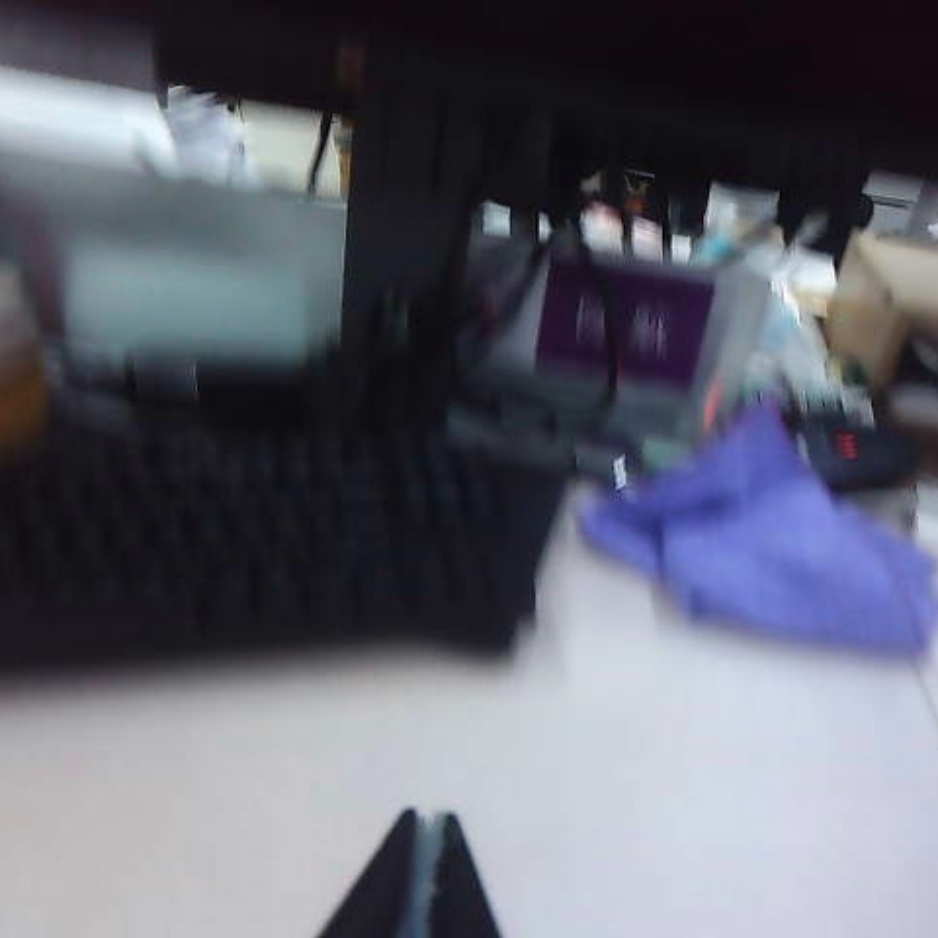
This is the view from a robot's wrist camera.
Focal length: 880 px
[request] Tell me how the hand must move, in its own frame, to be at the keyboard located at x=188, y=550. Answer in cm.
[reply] Left by 15.6 centimetres, down by 16.9 centimetres, forward by 30.1 centimetres
